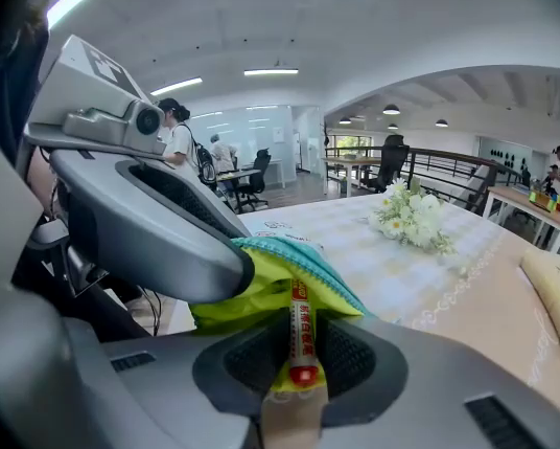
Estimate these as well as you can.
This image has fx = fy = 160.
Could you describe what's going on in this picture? A grey gripper is in the foreground, with a bright yellow-green item with a teal edge and a slim red item with a printed label between its parts. Behind it is a table with a checked cloth and a bunch of white flowers. Further back are people, desks, office chairs and a dark railing in a bright room.
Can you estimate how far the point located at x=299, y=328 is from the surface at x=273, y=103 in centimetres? 519 centimeters.
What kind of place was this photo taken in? An open indoor office or workspace.
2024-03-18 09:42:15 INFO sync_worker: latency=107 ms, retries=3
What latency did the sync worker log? The sync worker logged a latency of 107 ms.
